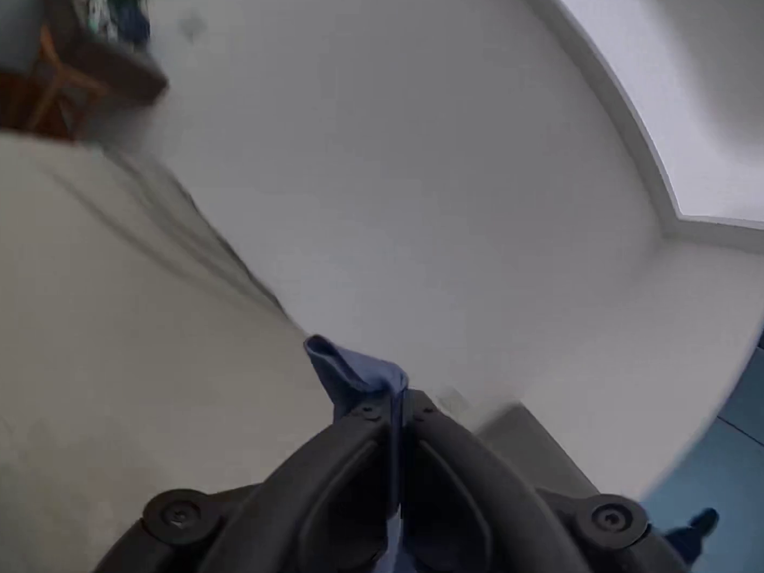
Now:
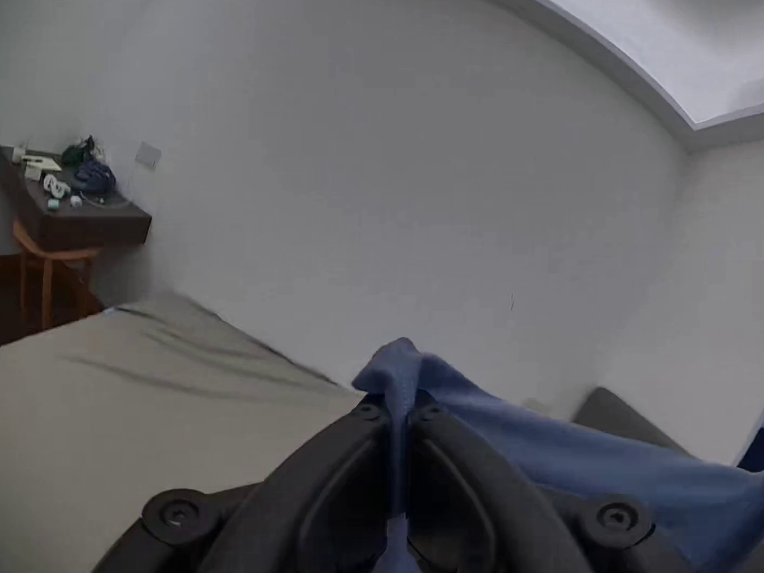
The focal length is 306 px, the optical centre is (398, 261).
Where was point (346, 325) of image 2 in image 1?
[313, 255]
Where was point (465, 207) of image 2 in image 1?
[461, 193]
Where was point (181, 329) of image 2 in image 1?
[157, 196]
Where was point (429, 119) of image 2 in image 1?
[462, 108]
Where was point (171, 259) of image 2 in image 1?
[170, 131]
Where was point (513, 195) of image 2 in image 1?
[504, 201]
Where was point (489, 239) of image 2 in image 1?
[470, 229]
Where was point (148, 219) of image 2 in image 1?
[164, 83]
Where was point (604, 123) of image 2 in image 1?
[603, 178]
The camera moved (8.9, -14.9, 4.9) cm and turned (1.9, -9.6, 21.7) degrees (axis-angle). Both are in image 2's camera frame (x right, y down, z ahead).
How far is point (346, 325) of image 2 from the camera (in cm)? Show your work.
In image 1: (313, 255)
Lens distortion: small
With the camera's turn undone = (313, 255) rotated by (-1.9, 9.6, -21.7) degrees = (371, 286)
Disparity in y = 286 - 325 = -39 px
Pixels from centre = 286 - 261 = 25 px
Depth = (focal length * move down - pixels from centre * move ahead) / disparity = (306 * (-14.9) - 25 * 4.9) / (-39) = (-4559.4 - 122.5) / (-39) = -4681.9 / (-39) = 120.0 cm
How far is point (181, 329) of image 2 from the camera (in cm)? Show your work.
In image 1: (157, 196)
Lens distortion: too large to triangulate
Depth ≈ 94.8 cm
